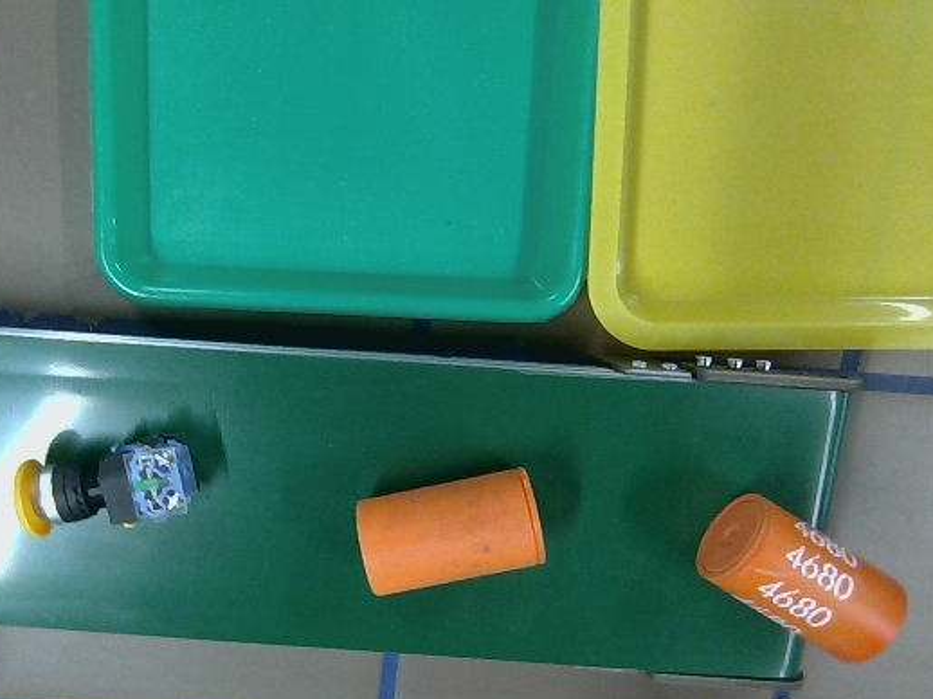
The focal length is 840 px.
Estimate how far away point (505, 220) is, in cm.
44.5
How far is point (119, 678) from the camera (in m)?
0.51
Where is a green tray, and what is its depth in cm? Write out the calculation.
Location: (317, 154)
Edge pixels: (94, 160), (589, 160)
Size in pixels = 589 - 94 = 495 px
True size ~ 24.8 cm
Depth = focal length * true size / size in pixels = 840 * 24.8 / 495 = 42.1 cm
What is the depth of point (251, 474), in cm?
40.8
